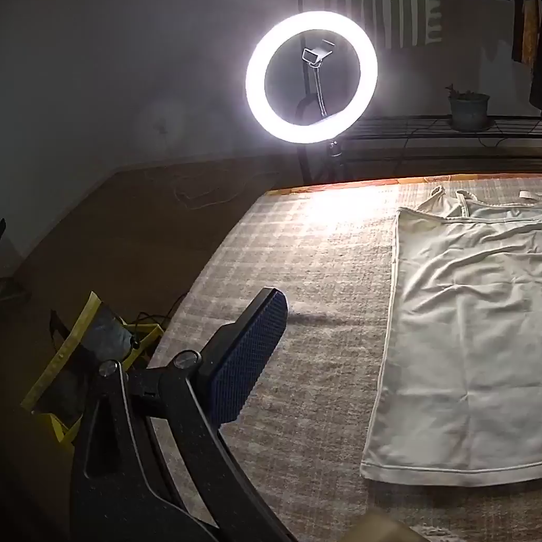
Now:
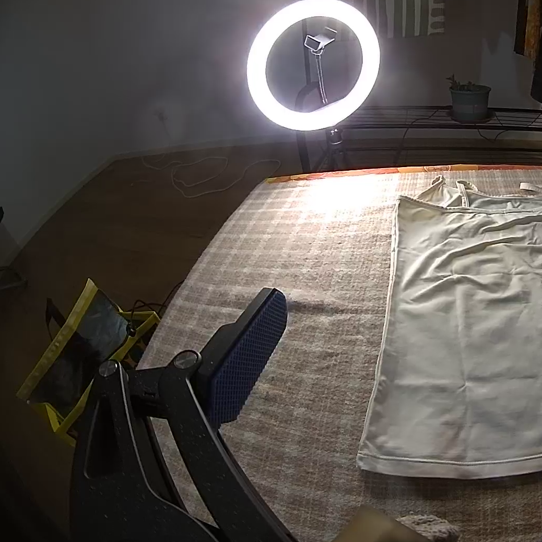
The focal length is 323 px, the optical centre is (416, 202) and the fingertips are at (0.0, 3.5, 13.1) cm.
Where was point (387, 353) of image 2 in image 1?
[389, 364]
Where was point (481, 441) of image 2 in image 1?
[484, 449]
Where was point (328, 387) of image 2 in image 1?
[331, 398]
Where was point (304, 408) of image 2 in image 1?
[308, 418]
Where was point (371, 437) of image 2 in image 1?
[374, 447]
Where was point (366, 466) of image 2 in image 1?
[370, 475]
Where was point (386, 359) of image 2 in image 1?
[388, 370]
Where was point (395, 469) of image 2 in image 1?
[399, 478]
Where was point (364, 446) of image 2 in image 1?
[368, 455]
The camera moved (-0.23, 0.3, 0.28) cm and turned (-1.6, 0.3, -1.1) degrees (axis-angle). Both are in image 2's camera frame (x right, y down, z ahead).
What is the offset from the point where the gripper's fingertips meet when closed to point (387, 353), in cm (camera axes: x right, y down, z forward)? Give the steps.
Match in image 1: (389, 364)
Lens distortion: too large to triangulate
Depth ≈ 29.8 cm
Right of the camera ≈ -2.9 cm
Down from the camera ≈ 15.1 cm
Offset = (right, down, depth) − fingertips = (-2.9, 15.1, 29.8) − (0.0, 3.5, 13.1) = (-2.9, 11.6, 16.7) cm
Would closing now pinch that exact spot? no
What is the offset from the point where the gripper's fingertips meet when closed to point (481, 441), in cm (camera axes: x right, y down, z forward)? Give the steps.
Match in image 1: (484, 449)
Lens distortion: too large to triangulate
Depth ≈ 21.3 cm
Right of the camera ≈ 5.5 cm
Down from the camera ≈ 20.2 cm
Offset = (right, down, depth) − fingertips = (5.5, 20.2, 21.3) − (0.0, 3.5, 13.1) = (5.5, 16.7, 8.2) cm
Would closing now pinch that exact spot? no
